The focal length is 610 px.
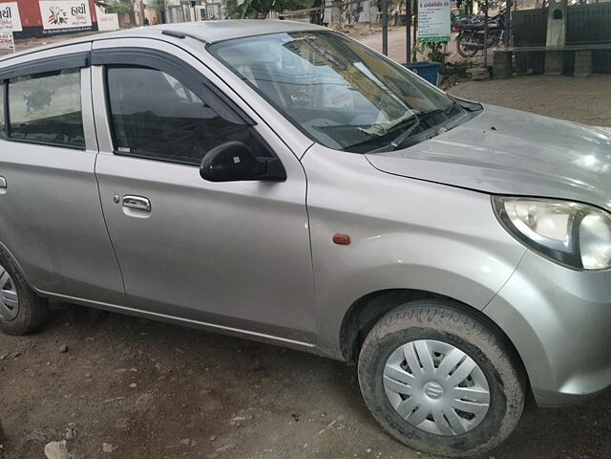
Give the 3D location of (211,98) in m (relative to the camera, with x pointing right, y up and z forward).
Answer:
(-0.44, 0.60, 2.84)

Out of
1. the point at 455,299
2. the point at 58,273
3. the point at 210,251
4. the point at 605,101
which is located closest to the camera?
the point at 455,299

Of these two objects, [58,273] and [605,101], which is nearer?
[58,273]

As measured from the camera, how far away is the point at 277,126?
2.69 m

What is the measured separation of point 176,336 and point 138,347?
237mm

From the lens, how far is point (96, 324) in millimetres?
4133

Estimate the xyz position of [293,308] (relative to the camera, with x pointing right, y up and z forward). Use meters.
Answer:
(-0.05, -0.36, 2.79)

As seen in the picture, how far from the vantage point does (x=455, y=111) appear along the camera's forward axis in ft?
11.4

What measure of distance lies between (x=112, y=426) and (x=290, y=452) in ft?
3.11

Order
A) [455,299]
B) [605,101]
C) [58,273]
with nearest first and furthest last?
[455,299], [58,273], [605,101]

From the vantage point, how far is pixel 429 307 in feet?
8.09

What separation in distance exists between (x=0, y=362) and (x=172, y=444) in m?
1.54

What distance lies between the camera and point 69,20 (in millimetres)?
21781

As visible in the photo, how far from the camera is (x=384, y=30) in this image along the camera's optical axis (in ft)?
28.6

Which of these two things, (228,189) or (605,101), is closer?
(228,189)

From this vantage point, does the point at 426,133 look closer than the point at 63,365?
Yes

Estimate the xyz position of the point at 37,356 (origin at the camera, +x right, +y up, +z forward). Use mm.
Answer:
(-1668, -788, 3820)

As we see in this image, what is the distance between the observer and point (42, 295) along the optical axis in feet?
12.1

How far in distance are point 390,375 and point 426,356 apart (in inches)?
7.9

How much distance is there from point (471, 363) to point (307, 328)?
0.75 m

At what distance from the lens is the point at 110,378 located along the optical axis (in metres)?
3.50

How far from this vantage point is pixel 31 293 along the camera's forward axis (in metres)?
3.82

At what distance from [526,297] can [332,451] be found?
45.6 inches
